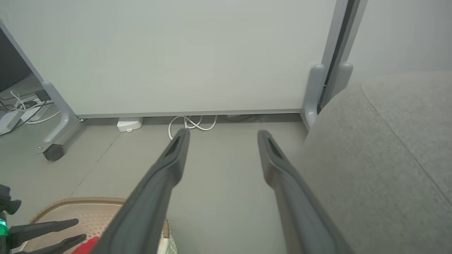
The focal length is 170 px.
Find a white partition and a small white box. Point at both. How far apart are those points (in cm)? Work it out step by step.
White partition: pixel (176, 53), depth ~ 51.5 cm
Small white box: pixel (130, 124), depth ~ 72.0 cm
Difference across the image ~ 33.0 cm
Depth difference = 72.0 - 51.5 = 20.5 cm
Straight-line distance = sqrt(difference across the image**2 + depth difference**2) = sqrt(33.0**2 + 20.5**2) = 38.8 cm
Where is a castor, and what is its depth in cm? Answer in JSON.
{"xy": [53, 152], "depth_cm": 62.0}
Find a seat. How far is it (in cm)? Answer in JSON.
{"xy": [388, 159], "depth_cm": 15.7}
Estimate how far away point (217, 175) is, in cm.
53.3
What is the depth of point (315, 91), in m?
0.561
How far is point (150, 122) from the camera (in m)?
0.761
